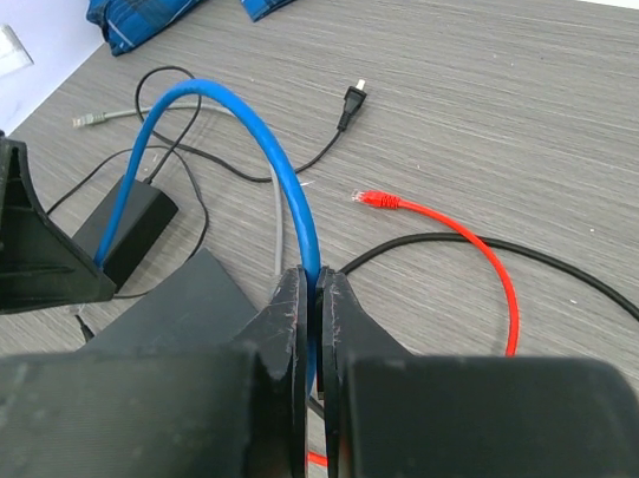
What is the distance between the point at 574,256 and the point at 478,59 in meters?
0.236

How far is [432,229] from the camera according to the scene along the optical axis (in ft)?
1.294

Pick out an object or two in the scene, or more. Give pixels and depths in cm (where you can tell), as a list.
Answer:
- blue cable [233,106]
- grey plug [91,120]: 57.4 cm
- loose red plug [372,197]: 41.4 cm

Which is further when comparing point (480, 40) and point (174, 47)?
point (174, 47)

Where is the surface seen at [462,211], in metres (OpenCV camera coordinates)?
(0.123, -0.024, 0.395)

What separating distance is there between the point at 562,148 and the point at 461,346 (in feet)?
0.663

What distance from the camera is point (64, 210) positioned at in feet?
1.692

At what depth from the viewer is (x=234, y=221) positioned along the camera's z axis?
1.479ft

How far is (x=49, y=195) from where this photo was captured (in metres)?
0.535

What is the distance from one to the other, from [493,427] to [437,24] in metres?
0.560

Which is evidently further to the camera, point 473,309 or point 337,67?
point 337,67

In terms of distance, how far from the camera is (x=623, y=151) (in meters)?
0.385

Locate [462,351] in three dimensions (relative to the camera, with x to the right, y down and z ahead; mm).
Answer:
(106, 83, 341)

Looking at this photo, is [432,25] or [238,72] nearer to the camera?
[432,25]

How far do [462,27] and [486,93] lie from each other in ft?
0.343

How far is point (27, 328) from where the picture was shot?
1.477 ft

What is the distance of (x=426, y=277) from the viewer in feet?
1.229

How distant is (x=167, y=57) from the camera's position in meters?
0.609
